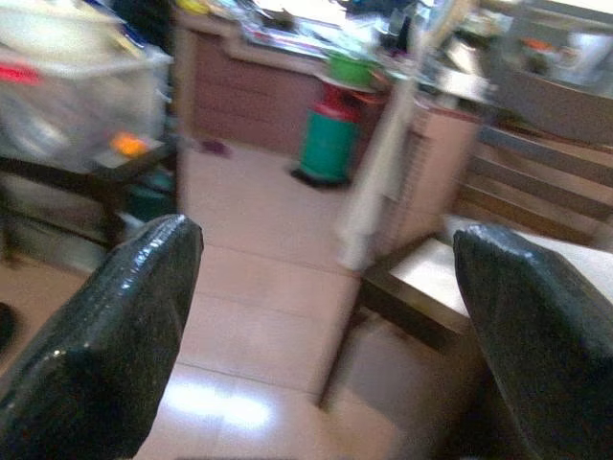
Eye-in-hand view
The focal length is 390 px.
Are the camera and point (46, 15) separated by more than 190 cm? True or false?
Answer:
False
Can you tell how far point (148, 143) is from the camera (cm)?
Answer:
110 cm
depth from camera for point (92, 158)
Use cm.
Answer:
99 cm
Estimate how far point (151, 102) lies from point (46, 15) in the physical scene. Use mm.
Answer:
289 mm
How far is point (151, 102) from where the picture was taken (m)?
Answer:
1.07 m
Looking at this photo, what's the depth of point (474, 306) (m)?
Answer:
0.09 m
